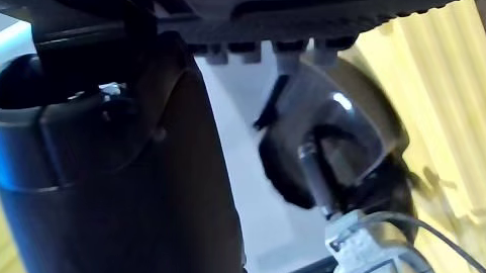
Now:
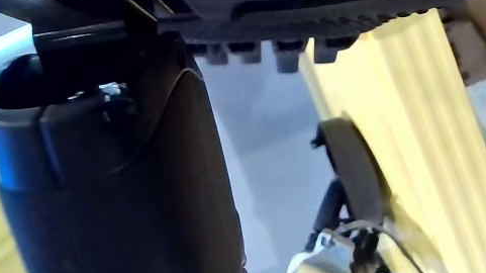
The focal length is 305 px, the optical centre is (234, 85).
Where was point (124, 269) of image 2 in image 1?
on the gripper
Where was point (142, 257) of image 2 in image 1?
on the gripper
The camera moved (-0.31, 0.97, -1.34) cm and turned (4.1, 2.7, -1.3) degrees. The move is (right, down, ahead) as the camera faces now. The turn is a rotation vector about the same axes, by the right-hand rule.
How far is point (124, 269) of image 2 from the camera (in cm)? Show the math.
Match in image 1: it moves with the camera, so can't triangulate
Estimated depth ≈ 6.0 cm
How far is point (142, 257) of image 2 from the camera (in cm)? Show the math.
Match in image 1: it moves with the camera, so can't triangulate
Estimated depth ≈ 6.0 cm
